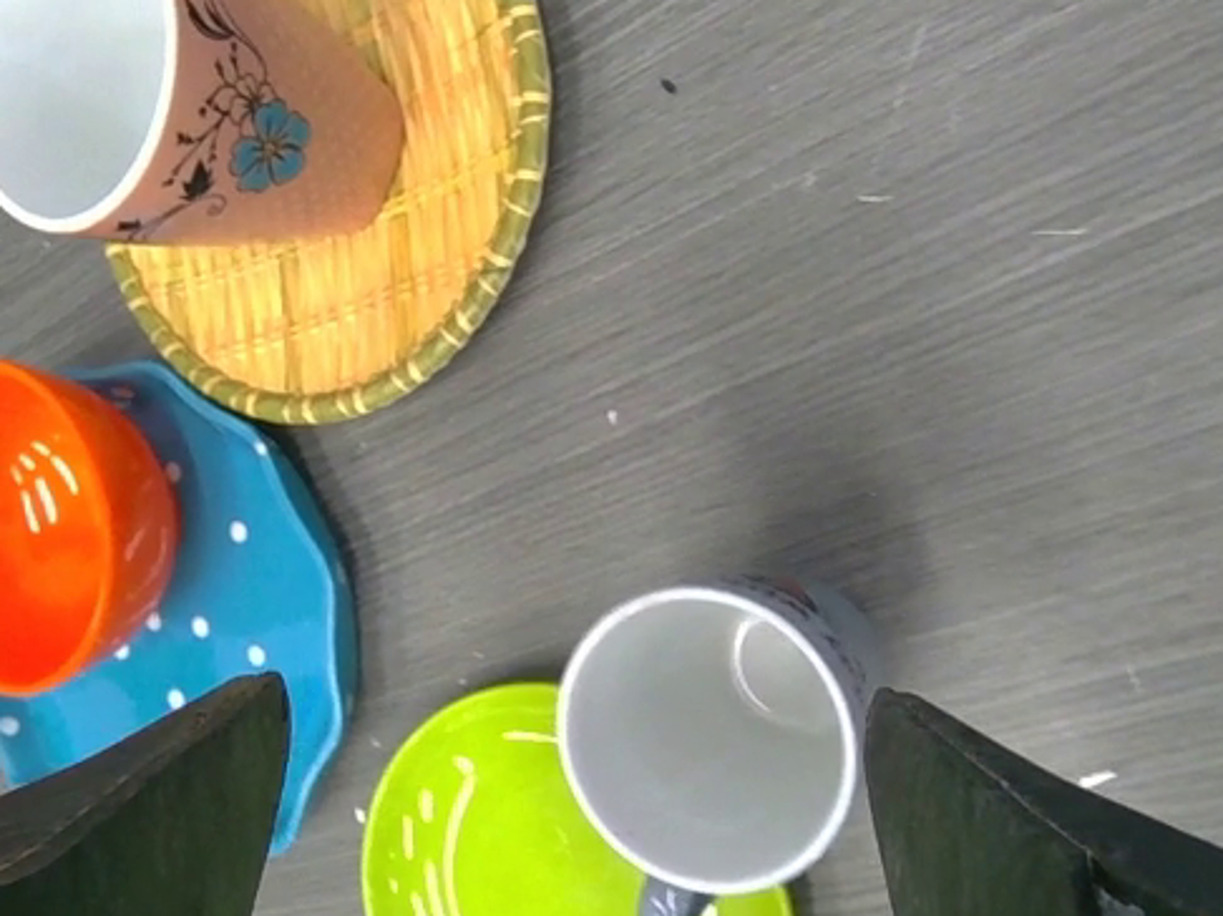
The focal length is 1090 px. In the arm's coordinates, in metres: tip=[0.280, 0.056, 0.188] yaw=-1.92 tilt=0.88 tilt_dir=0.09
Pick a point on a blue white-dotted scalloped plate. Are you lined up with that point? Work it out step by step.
Blue white-dotted scalloped plate: at (252, 617)
Where the gripper would land, going straight down: (771, 624)
Gap right in the picture ≈ -0.213 m
Gap up in the picture ≈ -0.022 m
Picture right, in the arm's axes = (cos(yaw), sin(yaw)) = (cos(-1.92), sin(-1.92)) = (-0.342, -0.940)
Picture up, in the arm's axes = (-sin(yaw), cos(yaw)) = (0.940, -0.342)
Move = gap right × picture right + gap up × picture up = -0.213 × (-0.342, -0.940) + (-0.022) × (0.940, -0.342) = (0.052, 0.208) m
Target = tip + move = (0.280, 0.056) + (0.052, 0.208) = (0.332, 0.264) m
Distance to move = √(0.052² + 0.208²) = 0.214 m
Lined up (within 0.02 m)? 0.214 ≥ 0.02, so no
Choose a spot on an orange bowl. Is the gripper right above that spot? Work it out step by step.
Orange bowl: at (31, 507)
Where the gripper would land, going straight down: (771, 624)
Gap right in the picture ≈ -0.285 m
Gap up in the picture ≈ 0.017 m
Picture right, in the arm's axes = (cos(yaw), sin(yaw)) = (cos(-1.92), sin(-1.92)) = (-0.342, -0.940)
Picture up, in the arm's axes = (-sin(yaw), cos(yaw)) = (0.940, -0.342)
Move = gap right × picture right + gap up × picture up = -0.285 × (-0.342, -0.940) + 0.017 × (0.940, -0.342) = (0.113, 0.262) m
Target = tip + move = (0.280, 0.056) + (0.113, 0.262) = (0.393, 0.318) m
Distance to move = √(0.113² + 0.262²) = 0.285 m
Lined up (within 0.02 m)? 0.285 ≥ 0.02, so no
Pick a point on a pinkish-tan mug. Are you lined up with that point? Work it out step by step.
Pinkish-tan mug: at (172, 114)
Where the gripper would land, going straight down: (771, 624)
Gap right in the picture ≈ -0.133 m
Gap up in the picture ≈ 0.112 m
Picture right, in the arm's axes = (cos(yaw), sin(yaw)) = (cos(-1.92), sin(-1.92)) = (-0.342, -0.940)
Picture up, in the arm's axes = (-sin(yaw), cos(yaw)) = (0.940, -0.342)
Move = gap right × picture right + gap up × picture up = -0.133 × (-0.342, -0.940) + 0.112 × (0.940, -0.342) = (0.151, 0.087) m
Target = tip + move = (0.280, 0.056) + (0.151, 0.087) = (0.431, 0.143) m
Distance to move = √(0.151² + 0.087²) = 0.174 m
Lined up (within 0.02 m)? 0.174 ≥ 0.02, so no
